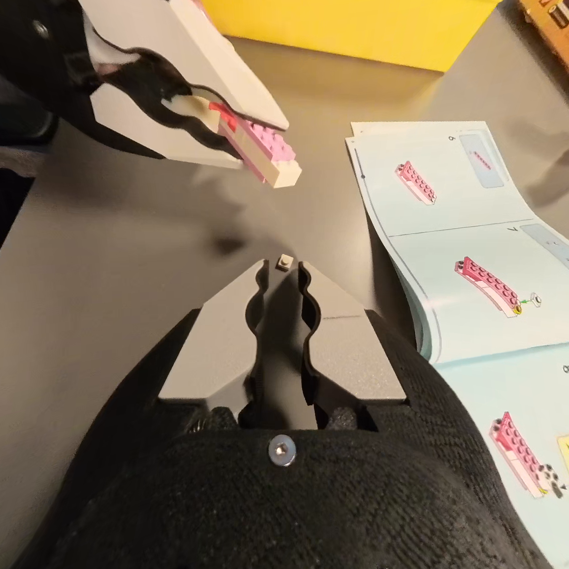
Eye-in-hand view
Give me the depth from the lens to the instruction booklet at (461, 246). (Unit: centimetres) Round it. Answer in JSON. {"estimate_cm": 16}
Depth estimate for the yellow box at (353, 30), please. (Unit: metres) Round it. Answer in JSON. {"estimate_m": 0.20}
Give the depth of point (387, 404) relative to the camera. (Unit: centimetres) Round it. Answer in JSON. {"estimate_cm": 6}
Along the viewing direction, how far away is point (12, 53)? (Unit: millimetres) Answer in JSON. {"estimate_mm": 117}
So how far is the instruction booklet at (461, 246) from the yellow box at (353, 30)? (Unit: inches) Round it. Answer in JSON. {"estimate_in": 8}
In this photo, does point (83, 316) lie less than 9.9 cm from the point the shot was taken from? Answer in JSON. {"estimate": false}
